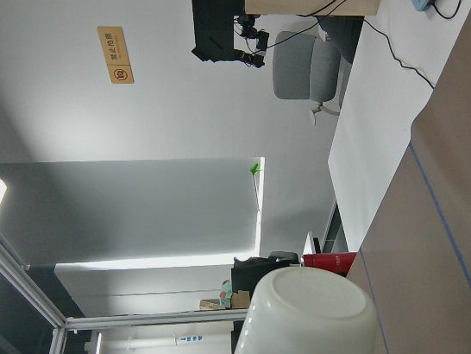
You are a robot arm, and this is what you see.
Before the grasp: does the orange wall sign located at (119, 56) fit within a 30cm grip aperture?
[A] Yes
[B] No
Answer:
[A]
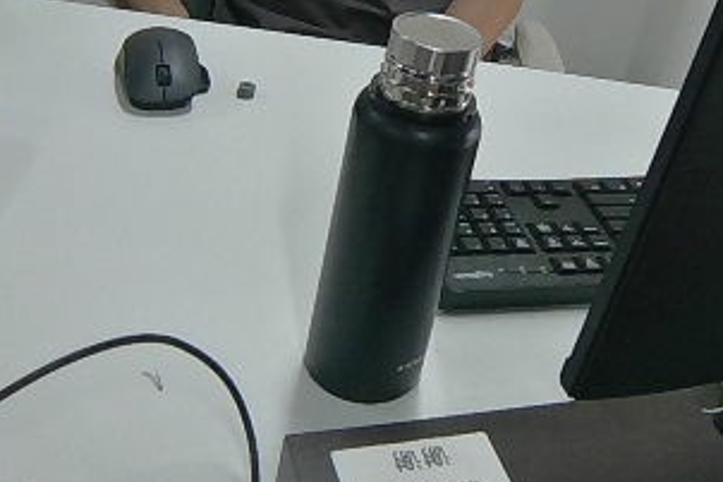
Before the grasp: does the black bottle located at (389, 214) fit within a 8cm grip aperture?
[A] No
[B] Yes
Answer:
[B]
